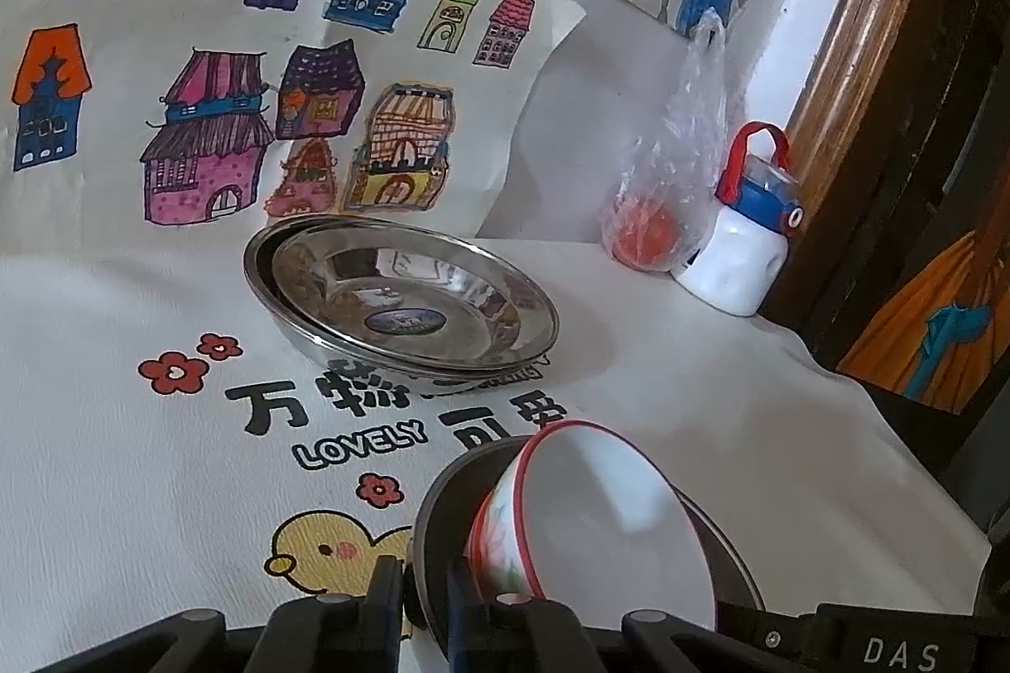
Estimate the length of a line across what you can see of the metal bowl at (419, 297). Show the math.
Physical size ≈ 15.4 cm
Edge pixels: (273, 256), (556, 337)
Size in pixels = √((556 − 273)² + (337 − 256)²) = 294 px
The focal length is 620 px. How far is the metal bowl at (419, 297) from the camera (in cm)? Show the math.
Distance = focal length × physical size ÷ size in pixels = 620 × 15.4 ÷ 294 = 32.5 cm
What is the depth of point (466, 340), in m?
0.337
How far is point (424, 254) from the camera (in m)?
0.377
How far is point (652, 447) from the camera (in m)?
0.335
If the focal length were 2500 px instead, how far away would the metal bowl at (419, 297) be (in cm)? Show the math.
Distance = focal length × physical size ÷ size in pixels = 2500 × 15.4 ÷ 294 = 131.0 cm
